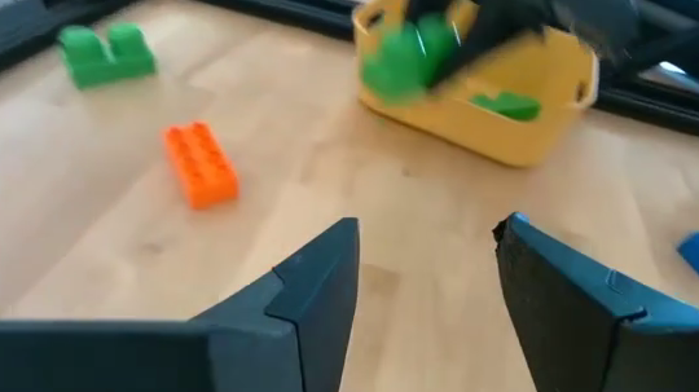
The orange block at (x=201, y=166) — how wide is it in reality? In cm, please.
Approximately 3.2 centimetres.
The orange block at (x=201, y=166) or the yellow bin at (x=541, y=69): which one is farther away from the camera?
It would be the yellow bin.
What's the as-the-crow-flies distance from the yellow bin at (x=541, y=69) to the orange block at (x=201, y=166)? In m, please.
Looks like 0.316 metres.
